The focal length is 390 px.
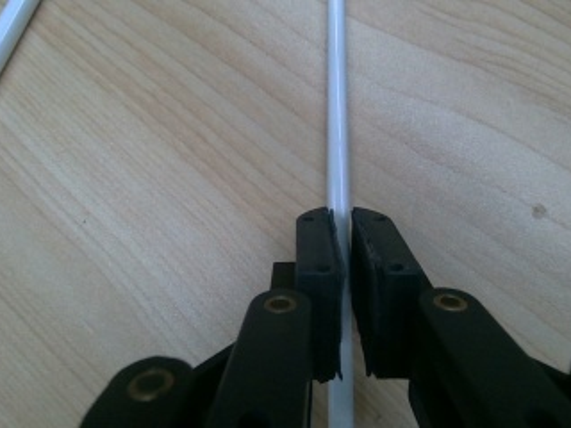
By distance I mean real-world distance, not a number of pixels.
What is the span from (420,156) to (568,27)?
62 millimetres

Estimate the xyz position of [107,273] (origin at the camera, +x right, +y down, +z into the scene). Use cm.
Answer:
(-5.2, 1.7, 11.6)

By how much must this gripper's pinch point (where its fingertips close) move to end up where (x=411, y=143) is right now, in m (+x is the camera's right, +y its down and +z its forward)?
(0.022, -0.027, 0.002)

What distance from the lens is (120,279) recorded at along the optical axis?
0.379 ft

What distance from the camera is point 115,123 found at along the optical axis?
0.121 meters

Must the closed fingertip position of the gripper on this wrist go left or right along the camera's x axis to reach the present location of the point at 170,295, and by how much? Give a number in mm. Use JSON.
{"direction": "left", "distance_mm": 48}

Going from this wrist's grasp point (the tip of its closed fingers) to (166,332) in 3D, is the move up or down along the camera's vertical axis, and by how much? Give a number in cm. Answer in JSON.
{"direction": "down", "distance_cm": 2.7}

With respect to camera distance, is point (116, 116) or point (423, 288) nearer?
point (423, 288)

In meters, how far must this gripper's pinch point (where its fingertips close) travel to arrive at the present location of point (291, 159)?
0.027

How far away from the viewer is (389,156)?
0.372ft

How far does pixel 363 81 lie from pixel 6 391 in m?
0.137

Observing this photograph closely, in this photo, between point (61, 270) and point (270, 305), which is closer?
point (270, 305)

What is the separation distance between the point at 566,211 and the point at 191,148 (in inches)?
4.40

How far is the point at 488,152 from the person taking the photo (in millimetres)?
111

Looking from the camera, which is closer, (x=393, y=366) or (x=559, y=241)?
(x=393, y=366)

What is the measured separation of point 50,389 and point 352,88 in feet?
0.406

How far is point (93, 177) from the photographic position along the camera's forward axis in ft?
0.393

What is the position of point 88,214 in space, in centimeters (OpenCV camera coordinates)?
(-5.8, 0.0, 11.9)

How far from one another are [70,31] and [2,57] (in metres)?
0.022

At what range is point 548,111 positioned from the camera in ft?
0.364

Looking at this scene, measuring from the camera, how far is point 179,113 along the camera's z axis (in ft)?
0.394

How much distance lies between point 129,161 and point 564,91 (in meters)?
0.133

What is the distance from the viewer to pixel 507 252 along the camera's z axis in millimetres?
107

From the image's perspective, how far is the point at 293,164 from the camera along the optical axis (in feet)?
0.379

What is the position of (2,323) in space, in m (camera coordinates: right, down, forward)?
(-0.082, 0.032, 0.117)
